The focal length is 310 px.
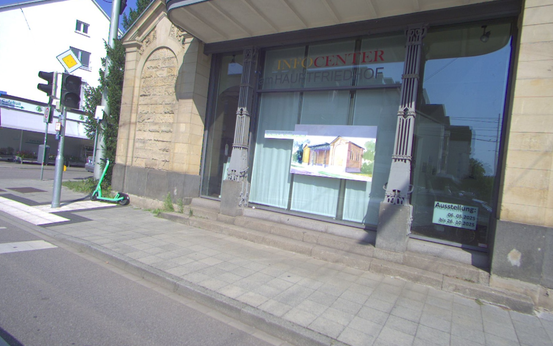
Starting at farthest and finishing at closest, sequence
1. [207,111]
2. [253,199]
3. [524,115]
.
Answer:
[207,111] → [253,199] → [524,115]

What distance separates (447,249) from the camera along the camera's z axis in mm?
4799

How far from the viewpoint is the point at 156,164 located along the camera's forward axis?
8111 mm

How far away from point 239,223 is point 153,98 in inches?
168

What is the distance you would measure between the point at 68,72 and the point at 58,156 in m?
16.5

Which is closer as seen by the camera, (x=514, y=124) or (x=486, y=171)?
(x=514, y=124)

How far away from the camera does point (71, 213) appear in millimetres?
7141

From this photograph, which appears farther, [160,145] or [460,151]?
[460,151]

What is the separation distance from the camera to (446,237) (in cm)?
508

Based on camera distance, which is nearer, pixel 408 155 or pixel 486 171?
pixel 408 155

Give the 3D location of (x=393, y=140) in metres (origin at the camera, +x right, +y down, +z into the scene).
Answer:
(2.18, -0.57, 5.74)

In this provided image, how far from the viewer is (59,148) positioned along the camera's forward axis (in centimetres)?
2090

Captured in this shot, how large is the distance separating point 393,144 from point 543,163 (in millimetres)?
2189

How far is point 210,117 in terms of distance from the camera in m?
7.84

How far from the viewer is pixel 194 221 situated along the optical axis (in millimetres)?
6714

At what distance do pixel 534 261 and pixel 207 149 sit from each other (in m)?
6.62

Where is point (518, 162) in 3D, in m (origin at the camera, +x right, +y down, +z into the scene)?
(3.30, -0.14, 4.19)

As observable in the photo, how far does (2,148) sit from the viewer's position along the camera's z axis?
61.7 feet

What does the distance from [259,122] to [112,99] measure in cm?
588

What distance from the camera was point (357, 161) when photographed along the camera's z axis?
588 centimetres

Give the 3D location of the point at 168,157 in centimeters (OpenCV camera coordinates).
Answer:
(-276, -38, 788)

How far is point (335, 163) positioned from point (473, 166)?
4.91 m

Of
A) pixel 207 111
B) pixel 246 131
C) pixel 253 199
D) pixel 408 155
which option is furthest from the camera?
pixel 207 111
